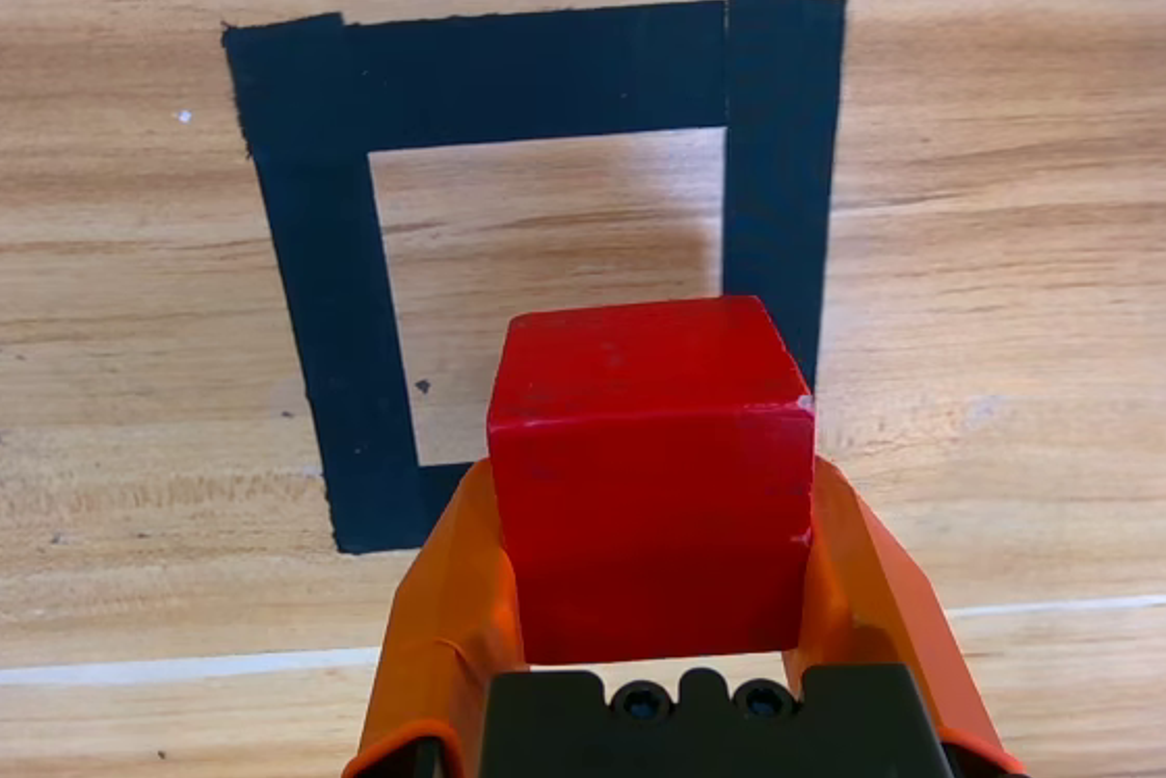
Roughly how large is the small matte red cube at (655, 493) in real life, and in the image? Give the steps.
Actual span ≈ 5.2 cm
Opposite edges: (643, 305), (666, 656)
Span in pixels = √((666 − 643)² + (656 − 305)²) = 352 px
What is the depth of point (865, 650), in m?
0.10
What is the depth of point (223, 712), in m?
0.20
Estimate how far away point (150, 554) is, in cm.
17.6
